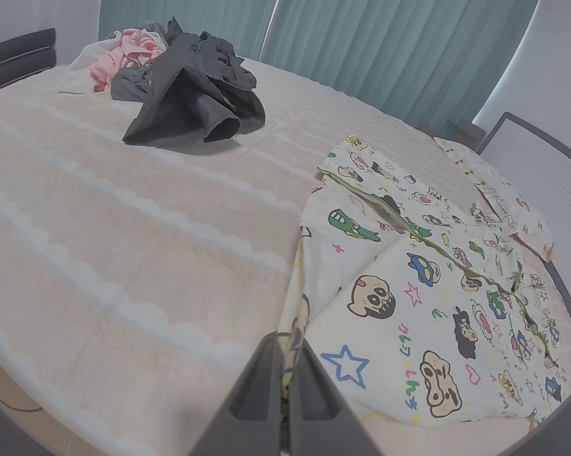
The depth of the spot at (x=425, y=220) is 11.0in.
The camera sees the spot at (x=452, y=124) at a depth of 52.5in.
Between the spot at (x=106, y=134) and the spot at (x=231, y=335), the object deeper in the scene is the spot at (x=106, y=134).
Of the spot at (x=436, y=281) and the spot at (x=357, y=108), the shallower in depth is the spot at (x=436, y=281).
